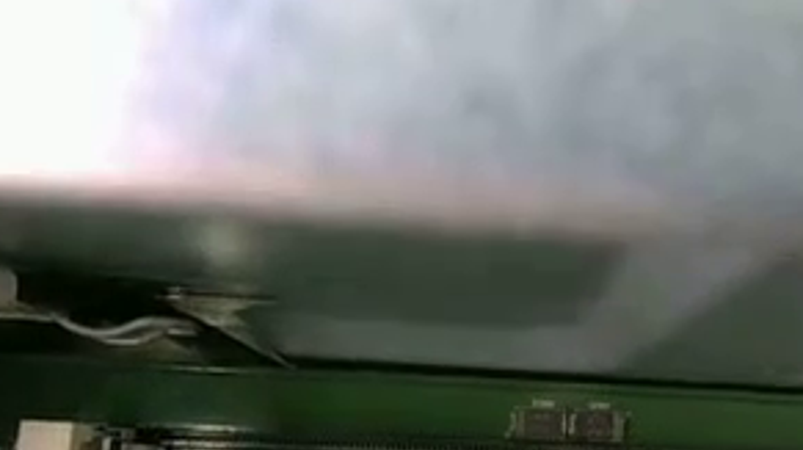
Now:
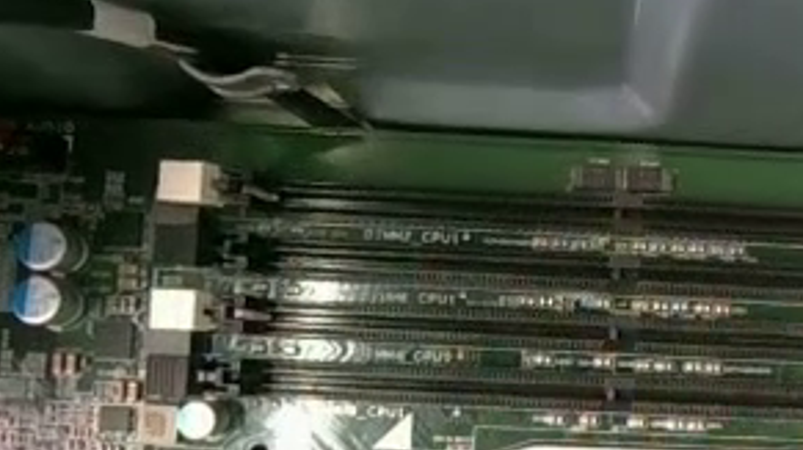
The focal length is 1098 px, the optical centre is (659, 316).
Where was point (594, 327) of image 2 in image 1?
out of view
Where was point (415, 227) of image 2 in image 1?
out of view
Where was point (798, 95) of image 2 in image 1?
[779, 357]
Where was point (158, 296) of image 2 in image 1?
out of view
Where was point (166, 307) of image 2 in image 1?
out of view
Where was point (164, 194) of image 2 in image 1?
out of view
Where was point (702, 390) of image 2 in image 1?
out of view
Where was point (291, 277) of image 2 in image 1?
out of view
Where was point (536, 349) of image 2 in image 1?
out of view
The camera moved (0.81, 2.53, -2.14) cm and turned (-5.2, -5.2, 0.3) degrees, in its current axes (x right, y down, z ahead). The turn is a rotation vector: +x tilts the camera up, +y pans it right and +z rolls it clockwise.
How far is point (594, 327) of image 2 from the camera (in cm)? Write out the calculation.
Same point in image 1: out of view, so can't triangulate
Depth by eye ~ 19.1 cm
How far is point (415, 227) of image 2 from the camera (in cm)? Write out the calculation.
Same point in image 1: out of view, so can't triangulate
Depth by eye ~ 19.0 cm
